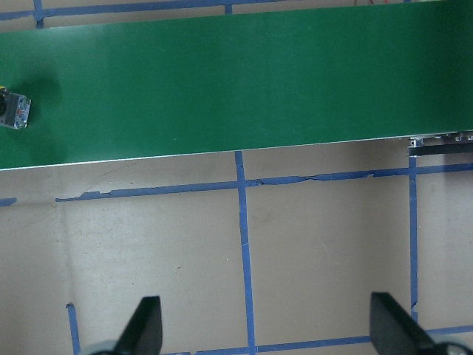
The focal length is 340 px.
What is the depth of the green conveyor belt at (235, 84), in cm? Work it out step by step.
True span ≈ 14.7 cm
Edge pixels: (230, 16), (241, 148)
Apparent span = √((241 - 230)² + (148 - 16)²) = 132 px
Depth = focal length × true span / apparent span = 340 × 14.7 / 132 = 37.9 cm
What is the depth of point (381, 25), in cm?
38.5
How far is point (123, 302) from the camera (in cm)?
47.8
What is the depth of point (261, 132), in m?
0.390
